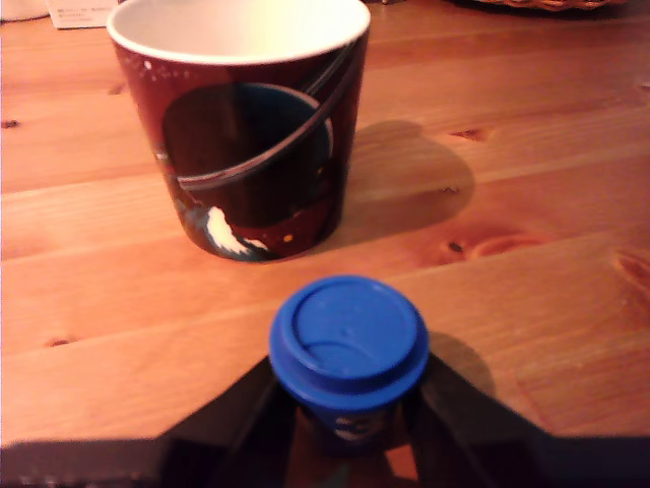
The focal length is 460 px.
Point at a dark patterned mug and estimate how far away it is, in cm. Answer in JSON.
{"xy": [245, 86], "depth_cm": 12.4}
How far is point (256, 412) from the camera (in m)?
0.090
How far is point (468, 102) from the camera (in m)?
0.283
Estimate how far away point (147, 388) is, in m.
0.137
